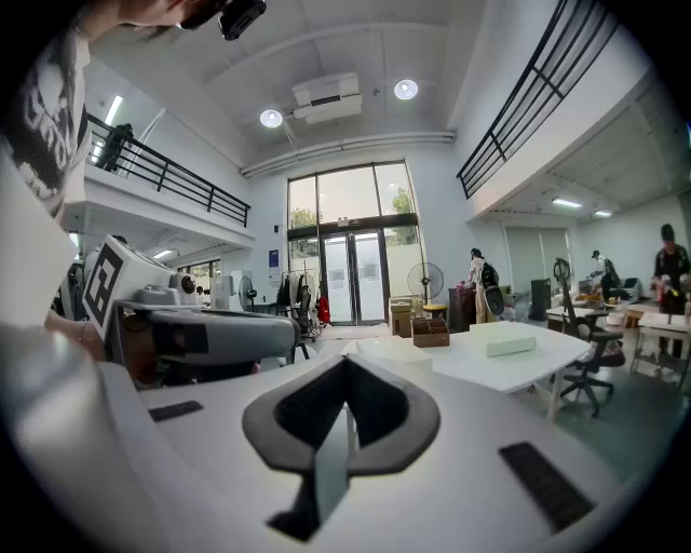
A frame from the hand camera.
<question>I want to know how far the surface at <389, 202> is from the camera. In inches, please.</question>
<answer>Maybe 158.9in.</answer>
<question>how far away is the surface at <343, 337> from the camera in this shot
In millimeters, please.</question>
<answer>Its depth is about 3207mm.</answer>
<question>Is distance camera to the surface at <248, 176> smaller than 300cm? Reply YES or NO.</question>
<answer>NO.</answer>
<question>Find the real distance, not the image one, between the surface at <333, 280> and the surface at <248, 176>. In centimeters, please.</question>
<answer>Approximately 426.3cm.</answer>
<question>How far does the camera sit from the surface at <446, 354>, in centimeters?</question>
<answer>About 64.1cm from the camera.</answer>
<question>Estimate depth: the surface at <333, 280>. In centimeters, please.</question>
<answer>Around 418.2cm.</answer>
